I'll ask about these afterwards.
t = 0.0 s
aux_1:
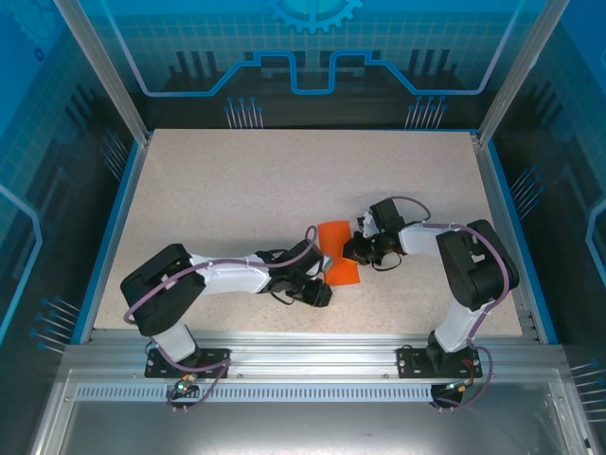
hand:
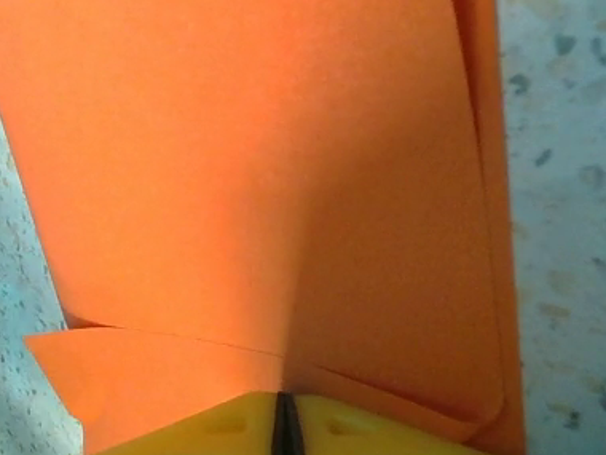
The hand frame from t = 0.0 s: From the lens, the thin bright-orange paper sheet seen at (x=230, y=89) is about 3.2 inches away.
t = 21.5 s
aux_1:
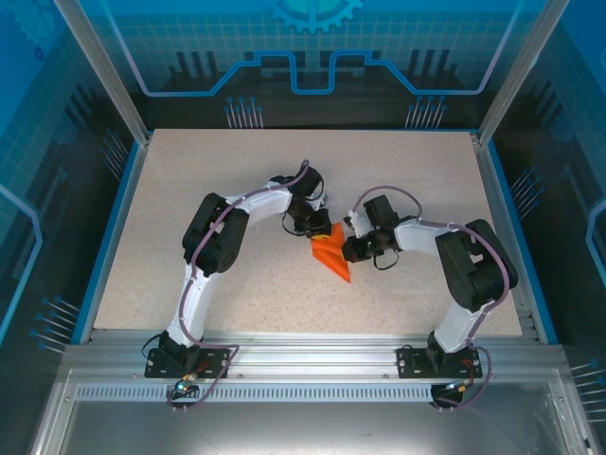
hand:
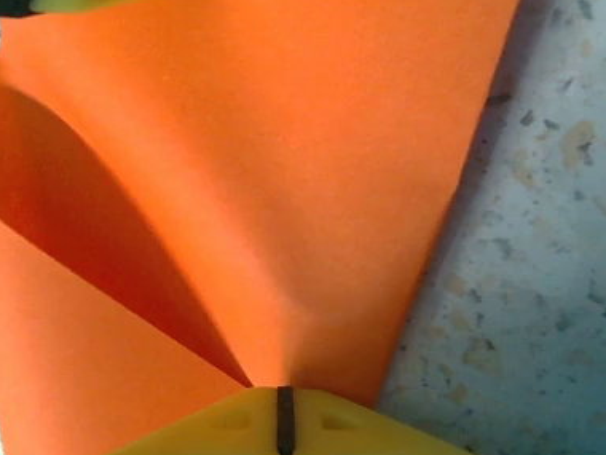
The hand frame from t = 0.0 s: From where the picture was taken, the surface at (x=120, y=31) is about 3.6 inches away.
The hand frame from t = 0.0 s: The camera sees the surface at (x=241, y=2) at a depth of 2.9 inches.
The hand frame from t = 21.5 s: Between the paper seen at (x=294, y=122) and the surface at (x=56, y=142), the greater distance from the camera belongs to the surface at (x=56, y=142).
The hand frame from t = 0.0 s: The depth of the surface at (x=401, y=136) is 2.6 inches.
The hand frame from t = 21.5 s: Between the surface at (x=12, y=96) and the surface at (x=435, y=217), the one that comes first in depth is the surface at (x=435, y=217).
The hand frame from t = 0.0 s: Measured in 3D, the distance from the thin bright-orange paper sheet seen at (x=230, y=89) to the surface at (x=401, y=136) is 1.0 inches.
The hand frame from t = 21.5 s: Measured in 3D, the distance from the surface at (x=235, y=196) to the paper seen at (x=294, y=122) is 0.6 inches.
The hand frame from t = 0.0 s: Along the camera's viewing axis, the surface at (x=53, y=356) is 5.6 inches out.
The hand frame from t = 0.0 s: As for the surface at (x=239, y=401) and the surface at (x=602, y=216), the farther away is the surface at (x=239, y=401).
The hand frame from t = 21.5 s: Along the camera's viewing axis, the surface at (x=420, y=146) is 3.2 inches out.
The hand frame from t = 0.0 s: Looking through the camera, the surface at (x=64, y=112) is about 4.3 inches away.
